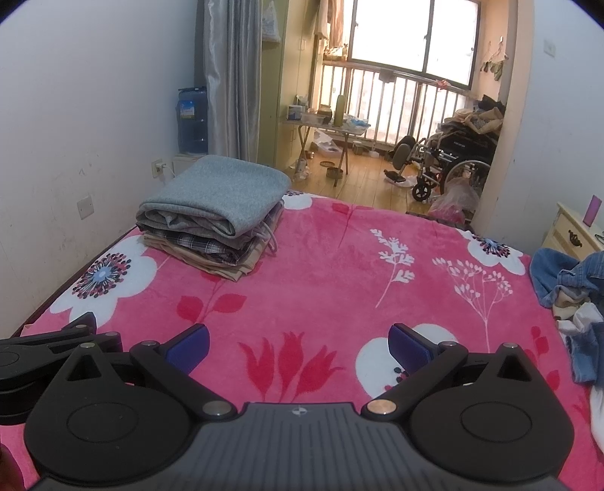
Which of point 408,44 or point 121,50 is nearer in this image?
point 121,50

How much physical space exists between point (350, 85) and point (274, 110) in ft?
4.663

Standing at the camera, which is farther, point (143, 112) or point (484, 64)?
point (484, 64)

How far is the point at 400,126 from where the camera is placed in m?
2.634

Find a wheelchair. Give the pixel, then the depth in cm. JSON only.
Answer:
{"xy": [449, 162], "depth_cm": 170.6}

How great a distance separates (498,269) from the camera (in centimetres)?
55.0

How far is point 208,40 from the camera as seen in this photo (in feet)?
3.474

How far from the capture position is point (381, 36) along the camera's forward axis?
7.121ft

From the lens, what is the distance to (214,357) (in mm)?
336

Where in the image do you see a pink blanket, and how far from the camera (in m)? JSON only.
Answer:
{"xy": [321, 242], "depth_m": 0.571}

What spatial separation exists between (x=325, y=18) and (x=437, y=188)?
1.650 m

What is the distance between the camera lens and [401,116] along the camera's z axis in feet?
8.445

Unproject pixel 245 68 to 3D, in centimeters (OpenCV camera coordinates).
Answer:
(-30.3, -101.7, 123.6)

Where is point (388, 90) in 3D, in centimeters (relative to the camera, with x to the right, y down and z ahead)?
(90.7, -175.1, 245.7)

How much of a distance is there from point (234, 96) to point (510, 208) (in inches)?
65.56

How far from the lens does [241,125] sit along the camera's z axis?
1416 mm

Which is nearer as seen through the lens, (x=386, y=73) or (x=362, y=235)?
(x=362, y=235)

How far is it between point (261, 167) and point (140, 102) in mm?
1041

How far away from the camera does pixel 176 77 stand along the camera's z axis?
1.189 m

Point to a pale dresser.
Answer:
[570,230]
